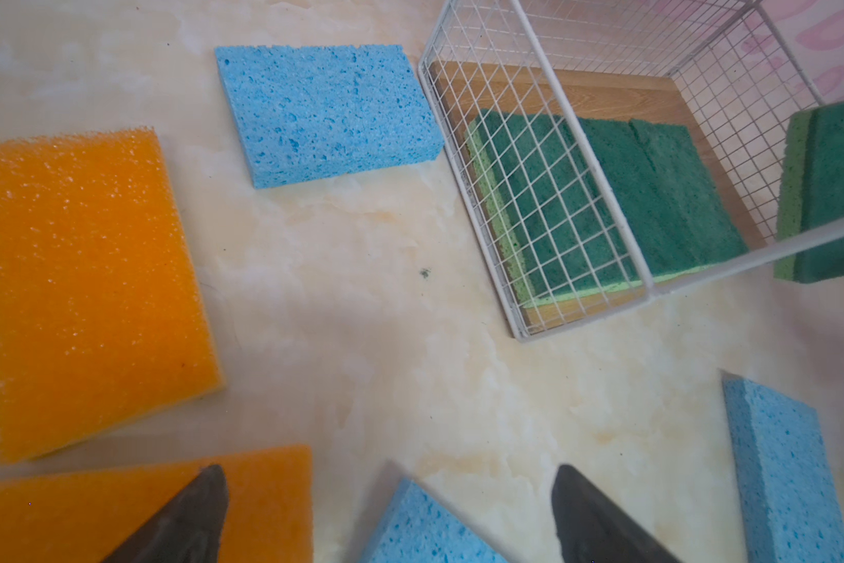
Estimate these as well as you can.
If a robot sorting these two by position mixed up its rule and ordered them right-to-left instead of left-to-right, which comes first, the orange sponge near (95, 346) or the blue sponge near (332, 112)? the blue sponge
To get the green sponge near (688, 237) out of the picture by the longest sideways route, do I slide it right or left? left
Someone faces the lens and wants the green sponge near (688, 237). Starting from the blue sponge near (332, 112), which way should they reach, their left or right? left
If the green sponge near (688, 237) and the orange sponge near (95, 346) were lined up directly in front of the lens without changing how far each is from it, which would stay fully visible, the orange sponge near (95, 346) or the green sponge near (688, 237)? the orange sponge
After exchanging the positions of the green sponge near (688, 237) and the orange sponge near (95, 346), would the camera see the orange sponge near (95, 346) as the nearer of the two? no
